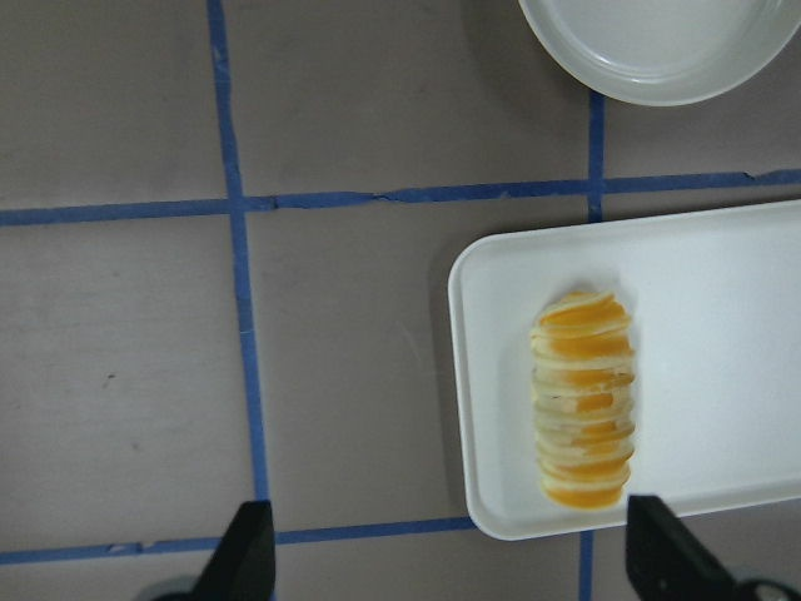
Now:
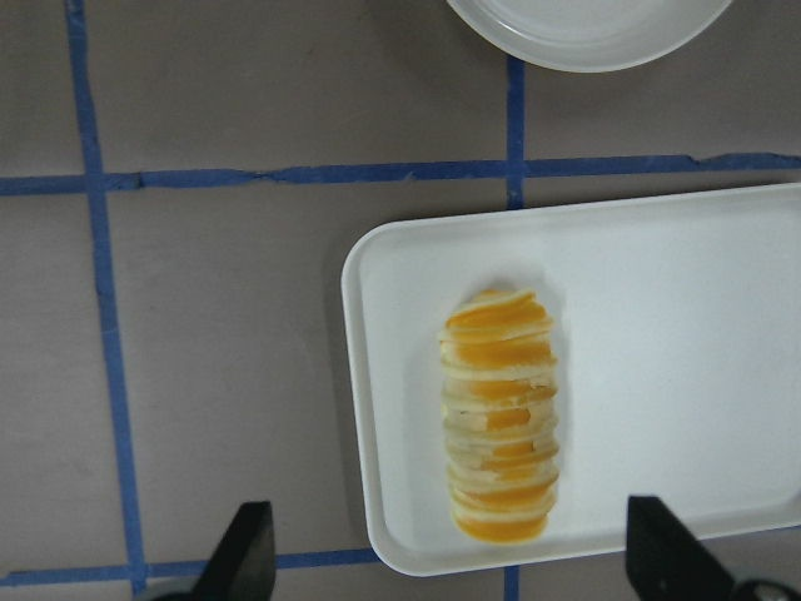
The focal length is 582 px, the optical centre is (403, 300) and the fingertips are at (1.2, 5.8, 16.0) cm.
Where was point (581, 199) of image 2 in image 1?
[652, 212]
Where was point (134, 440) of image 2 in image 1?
[265, 424]
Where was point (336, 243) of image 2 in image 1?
[441, 253]
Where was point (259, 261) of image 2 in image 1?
[375, 269]
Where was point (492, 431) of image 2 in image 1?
[581, 413]
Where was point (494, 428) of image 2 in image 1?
[583, 411]
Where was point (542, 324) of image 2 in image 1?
[622, 321]
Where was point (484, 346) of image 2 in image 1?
[575, 340]
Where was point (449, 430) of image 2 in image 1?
[541, 412]
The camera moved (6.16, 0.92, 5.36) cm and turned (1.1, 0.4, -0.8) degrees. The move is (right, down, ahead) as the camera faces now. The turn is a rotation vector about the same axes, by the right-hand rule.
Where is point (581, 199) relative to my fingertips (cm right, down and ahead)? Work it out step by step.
In image 1: (652, 212)
Lens distortion: small
Without the rotation = (652, 212) rotated by (-1.1, -0.4, 0.8) degrees = (648, 227)
Parallax in x = 648 − 581 = 67 px
Pixels from centre = 648 − 403 = 245 px
Depth = (focal length × move right − pixels from centre × move ahead) ÷ parallax = (582 × 6.16 − 245 × 5.36) ÷ 67 = (3585.12 − 1313.2) ÷ 67 = 2271.92 ÷ 67 = 33.9 cm
Right of the camera = (x − centre x) × depth ÷ focal length = (581 − 403) × 33.9 ÷ 582 = 10.4 cm
Down from the camera = (y − centre y) × depth ÷ focal length = (199 − 300) × 33.9 ÷ 582 = -5.9 cm
From the fingertips = (right, down, depth) − fingertips = (10.4, -5.9, 33.9) − (1.2, 5.8, 16.0) = (9.2, -11.7, 17.9) cm
Is that point where the fingertips would close? no
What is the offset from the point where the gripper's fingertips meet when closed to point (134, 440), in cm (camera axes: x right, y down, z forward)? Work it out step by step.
In image 1: (265, 424)
Lens distortion: small
Without the rotation = (265, 424) rotated by (-1.1, -0.4, 0.8) degrees = (258, 434)
Parallax in x = 258 − 134 = 124 px
Pixels from centre = 258 − 403 = -145 px
Depth = (focal length × move right − pixels from centre × move ahead) ÷ parallax = (582 × 6.16 − (-145) × 5.36) ÷ 124 = (3585.12 − (-777.2)) ÷ 124 = 4362.32 ÷ 124 = 35.2 cm
Right of the camera = (x − centre x) × depth ÷ focal length = (134 − 403) × 35.2 ÷ 582 = -16.3 cm
Down from the camera = (y − centre y) × depth ÷ focal length = (440 − 300) × 35.2 ÷ 582 = 8.5 cm
From the fingertips = (right, down, depth) − fingertips = (-16.3, 8.5, 35.2) − (1.2, 5.8, 16.0) = (-17.5, 2.7, 19.2) cm
Is that point where the fingertips would close? no
